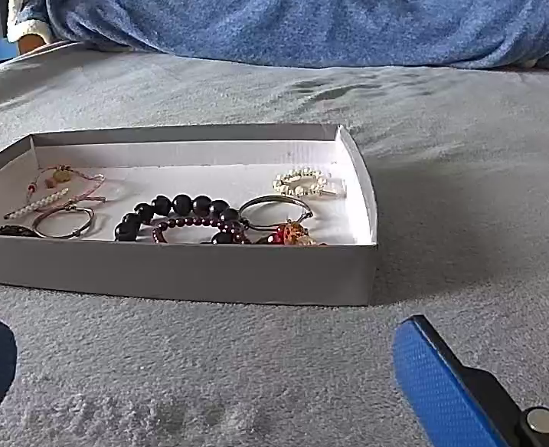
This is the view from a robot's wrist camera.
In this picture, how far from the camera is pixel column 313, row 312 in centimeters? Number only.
23.7
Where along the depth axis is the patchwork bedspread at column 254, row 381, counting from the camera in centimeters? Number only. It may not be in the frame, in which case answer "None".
None
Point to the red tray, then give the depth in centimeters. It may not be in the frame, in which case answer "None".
None
